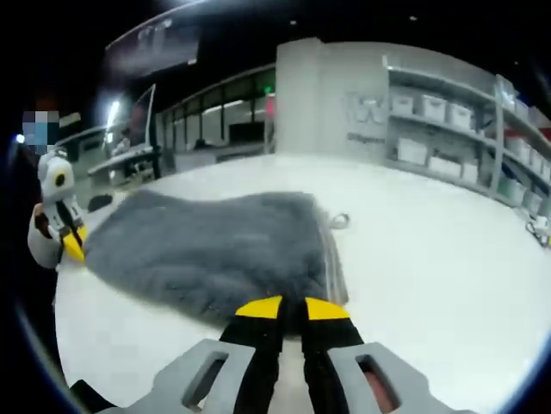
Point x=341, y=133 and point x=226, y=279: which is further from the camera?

That would be point x=341, y=133.

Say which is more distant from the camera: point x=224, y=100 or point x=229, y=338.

The farther one is point x=224, y=100.

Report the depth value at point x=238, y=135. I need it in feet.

About 10.8 ft from the camera.

